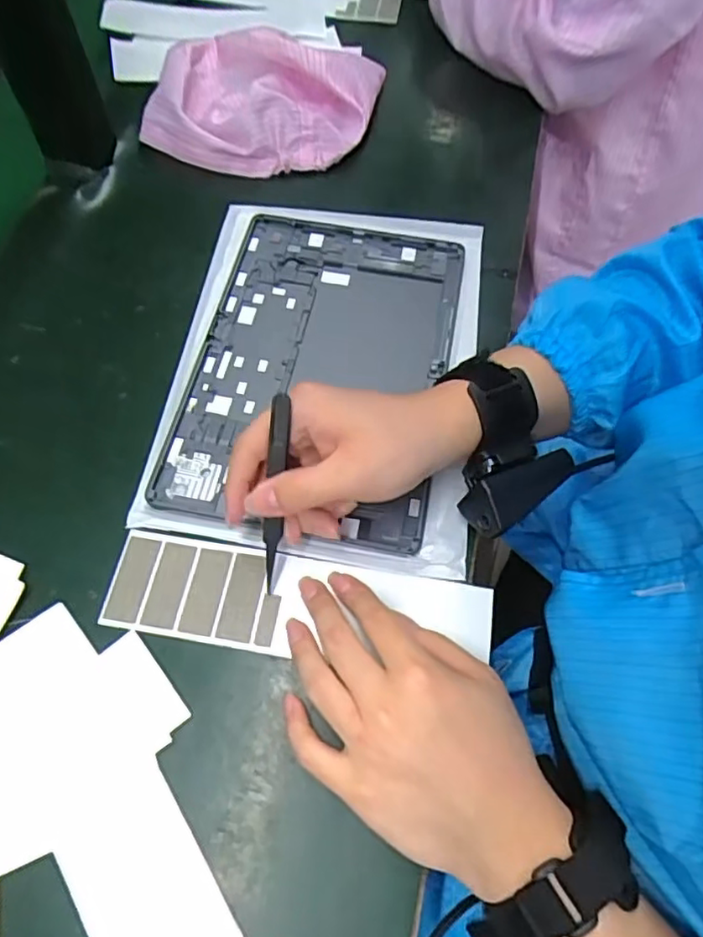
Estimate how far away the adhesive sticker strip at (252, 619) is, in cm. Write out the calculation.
Endpoints: (111, 579), (489, 640)
Actual size ≈ 21.8 cm
Size in pixels = sqrt((489 - 111)^2 + (640 - 579)^2) = 383 px
Focal length ≈ 610 px
Depth = focal length * actual size / size in pixels = 610 * 21.8 / 383 = 34.7 cm
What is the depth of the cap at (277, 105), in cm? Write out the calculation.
Endpoints: (145, 105), (376, 103)
Actual size ≈ 20.5 cm
Size in pixels = sqrt((376 - 145)^2 + (105 - 103)^2) = 231 px
Depth = focal length * actual size / size in pixels = 610 * 20.5 / 231 = 54.1 cm
